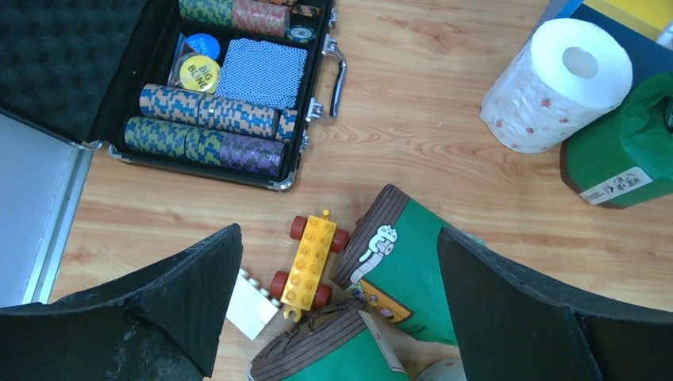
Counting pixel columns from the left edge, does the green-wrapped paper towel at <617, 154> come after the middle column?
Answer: yes
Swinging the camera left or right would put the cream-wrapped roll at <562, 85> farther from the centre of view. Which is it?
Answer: left
